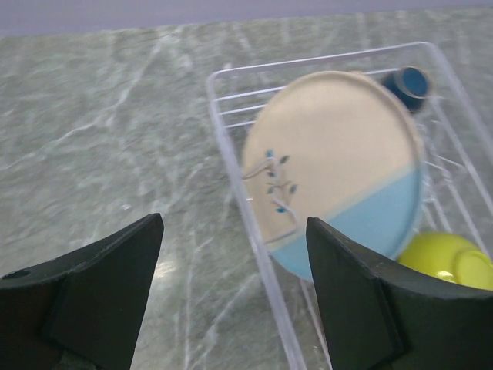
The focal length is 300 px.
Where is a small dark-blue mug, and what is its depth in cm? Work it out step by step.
Pixel: (408, 84)
Opposite edges: (394, 71), (425, 100)
Size in pixels = sqrt((425 - 394)^2 + (100 - 71)^2) = 42 px
Real size: about 5.2 cm
Depth = focal length * real size / size in pixels = 300 * 5.2 / 42 = 37.1 cm
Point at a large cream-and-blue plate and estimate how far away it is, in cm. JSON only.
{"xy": [339, 165], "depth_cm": 28.0}
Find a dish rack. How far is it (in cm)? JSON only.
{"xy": [228, 150], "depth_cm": 41.3}
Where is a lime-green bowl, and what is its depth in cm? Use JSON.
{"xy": [451, 258], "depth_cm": 34.2}
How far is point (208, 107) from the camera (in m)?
0.429
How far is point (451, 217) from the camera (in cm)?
44.5
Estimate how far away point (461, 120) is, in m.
0.510
